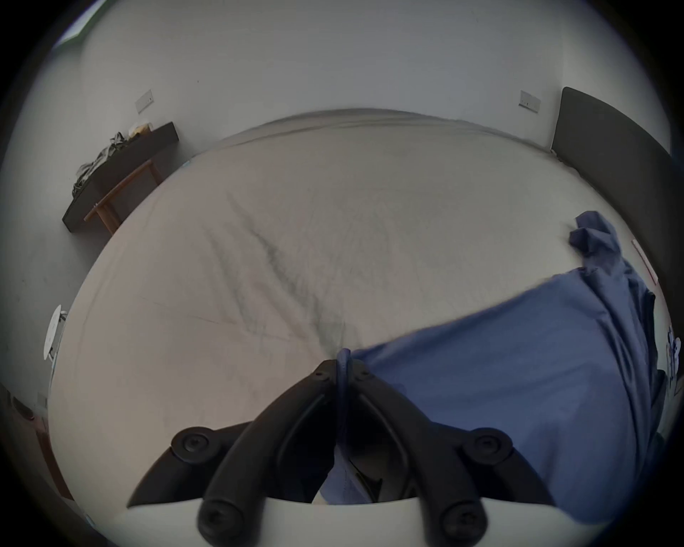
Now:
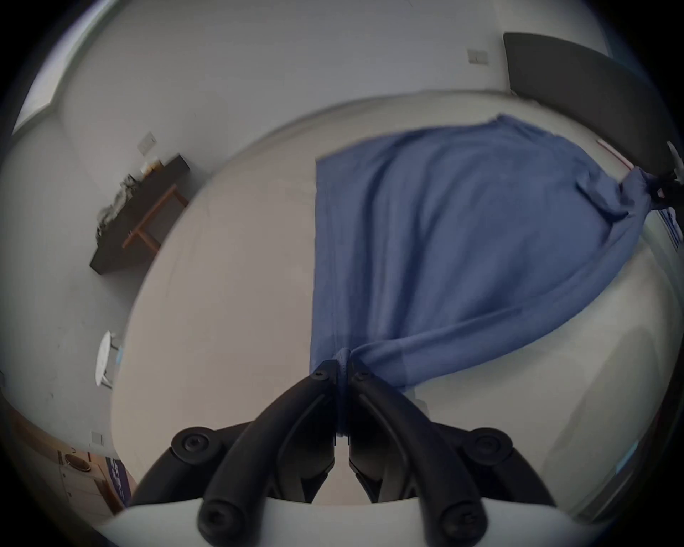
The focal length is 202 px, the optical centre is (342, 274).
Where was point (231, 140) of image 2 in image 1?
[227, 121]
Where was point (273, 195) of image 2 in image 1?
[197, 244]
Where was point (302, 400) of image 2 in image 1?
on the gripper
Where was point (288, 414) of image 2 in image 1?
on the gripper
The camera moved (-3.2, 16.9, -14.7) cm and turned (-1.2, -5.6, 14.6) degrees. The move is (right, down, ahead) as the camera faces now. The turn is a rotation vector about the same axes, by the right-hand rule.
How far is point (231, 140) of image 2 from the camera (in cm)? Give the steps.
Same point in image 1: (227, 121)
Lens distortion: too large to triangulate
Depth by eye ≈ 94.7 cm
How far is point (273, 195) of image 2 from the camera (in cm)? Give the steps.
Same point in image 1: (197, 244)
Lens distortion: too large to triangulate
Depth by eye ≈ 39.3 cm
